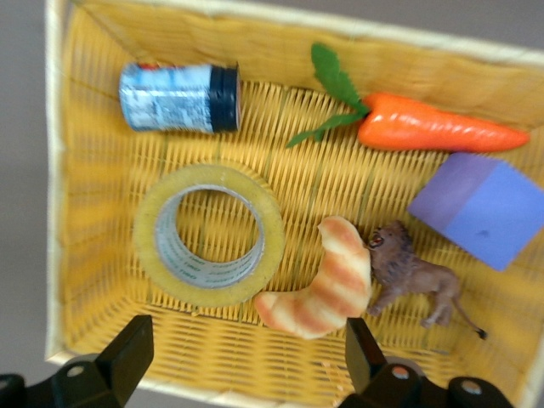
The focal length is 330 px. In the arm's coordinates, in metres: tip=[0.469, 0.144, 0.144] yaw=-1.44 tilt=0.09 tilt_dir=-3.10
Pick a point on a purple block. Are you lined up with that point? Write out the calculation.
Purple block: pixel (480, 208)
Where the gripper would land: (259, 260)
Error right in the picture ≈ 0.153 m
Error up in the picture ≈ 0.042 m
Picture right, in the arm's axes = (cos(yaw), sin(yaw)) = (cos(-1.44), sin(-1.44)) = (0.130, -0.991)
Picture up, in the arm's axes = (-sin(yaw), cos(yaw)) = (0.991, 0.130)
Move = error right × picture right + error up × picture up = 0.153 × (0.130, -0.991) + 0.042 × (0.991, 0.130) = (0.062, -0.146) m
Target = tip + move = (0.469, 0.144) + (0.062, -0.146) = (0.531, -0.002) m
Distance to move = √(0.062² + (-0.146)²) = 0.159 m
Lined up (within 0.02 m)? 0.159 ≥ 0.02, so no
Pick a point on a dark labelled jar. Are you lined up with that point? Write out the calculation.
Dark labelled jar: pixel (178, 97)
Where the gripper would land: (259, 260)
Error right in the picture ≈ -0.052 m
Error up in the picture ≈ 0.119 m
Picture right, in the arm's axes = (cos(yaw), sin(yaw)) = (cos(-1.44), sin(-1.44)) = (0.130, -0.991)
Picture up, in the arm's axes = (-sin(yaw), cos(yaw)) = (0.991, 0.130)
Move = error right × picture right + error up × picture up = -0.052 × (0.130, -0.991) + 0.119 × (0.991, 0.130) = (0.111, 0.067) m
Target = tip + move = (0.469, 0.144) + (0.111, 0.067) = (0.580, 0.211) m
Distance to move = √(0.111² + 0.067²) = 0.130 m
Lined up (within 0.02 m)? 0.130 ≥ 0.02, so no
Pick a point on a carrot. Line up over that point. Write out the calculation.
Carrot: pixel (433, 127)
Where the gripper would land: (259, 260)
Error right in the picture ≈ 0.130 m
Error up in the picture ≈ 0.097 m
Picture right, in the arm's axes = (cos(yaw), sin(yaw)) = (cos(-1.44), sin(-1.44)) = (0.130, -0.991)
Picture up, in the arm's axes = (-sin(yaw), cos(yaw)) = (0.991, 0.130)
Move = error right × picture right + error up × picture up = 0.130 × (0.130, -0.991) + 0.097 × (0.991, 0.130) = (0.113, -0.116) m
Target = tip + move = (0.469, 0.144) + (0.113, -0.116) = (0.582, 0.028) m
Distance to move = √(0.113² + (-0.116)²) = 0.162 m
Lined up before the move (within 0.02 m)? 0.162 ≥ 0.02, so no
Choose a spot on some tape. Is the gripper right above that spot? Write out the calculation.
Tape: pixel (210, 235)
Where the gripper would land: (259, 260)
Error right in the picture ≈ -0.047 m
Error up in the picture ≈ 0.005 m
Picture right, in the arm's axes = (cos(yaw), sin(yaw)) = (cos(-1.44), sin(-1.44)) = (0.130, -0.991)
Picture up, in the arm's axes = (-sin(yaw), cos(yaw)) = (0.991, 0.130)
Move = error right × picture right + error up × picture up = -0.047 × (0.130, -0.991) + 0.005 × (0.991, 0.130) = (-0.001, 0.047) m
Target = tip + move = (0.469, 0.144) + (-0.001, 0.047) = (0.468, 0.191) m
Distance to move = √((-0.001)² + 0.047²) = 0.047 m
Lined up (within 0.02 m)? 0.047 ≥ 0.02, so no
